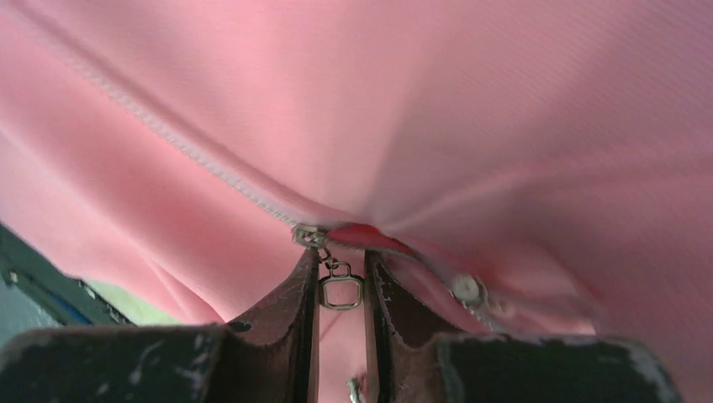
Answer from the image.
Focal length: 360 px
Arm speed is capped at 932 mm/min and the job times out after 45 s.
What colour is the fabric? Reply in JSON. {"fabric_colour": "pink"}
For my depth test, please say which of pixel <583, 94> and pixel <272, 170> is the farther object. pixel <272, 170>
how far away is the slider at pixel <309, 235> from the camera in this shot about 14.5 cm
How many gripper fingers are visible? Two fingers
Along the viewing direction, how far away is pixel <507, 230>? about 11.7 cm
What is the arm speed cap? 932 mm/min
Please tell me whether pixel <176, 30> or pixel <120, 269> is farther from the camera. pixel <120, 269>
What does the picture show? A dark two-fingered gripper is at the metal pull of a zipper on a piece of soft cloth.
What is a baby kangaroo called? A joey
